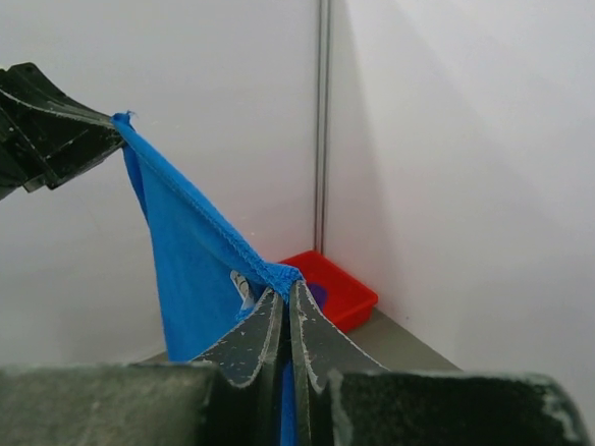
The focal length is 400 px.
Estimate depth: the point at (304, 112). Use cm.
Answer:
102.5 cm
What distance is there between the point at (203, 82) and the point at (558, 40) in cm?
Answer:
64.1 cm
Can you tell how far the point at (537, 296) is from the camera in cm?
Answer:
71.9 cm
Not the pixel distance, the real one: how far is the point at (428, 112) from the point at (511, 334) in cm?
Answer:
47.4 cm
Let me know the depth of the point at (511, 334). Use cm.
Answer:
78.1 cm
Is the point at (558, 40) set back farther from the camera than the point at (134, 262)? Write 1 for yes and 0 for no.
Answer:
0
